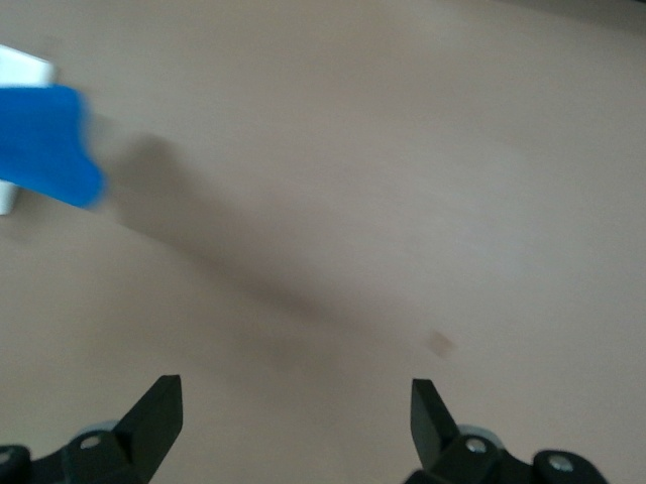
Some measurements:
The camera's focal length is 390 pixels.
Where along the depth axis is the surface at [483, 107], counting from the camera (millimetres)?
about 478 millimetres
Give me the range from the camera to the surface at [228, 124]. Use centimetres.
about 53.4 centimetres
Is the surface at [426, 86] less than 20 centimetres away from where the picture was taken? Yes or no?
no
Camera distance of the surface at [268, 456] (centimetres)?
about 51.5 centimetres
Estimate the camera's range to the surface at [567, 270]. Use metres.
about 0.459 metres
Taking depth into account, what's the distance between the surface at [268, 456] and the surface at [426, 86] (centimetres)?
about 52.3 centimetres
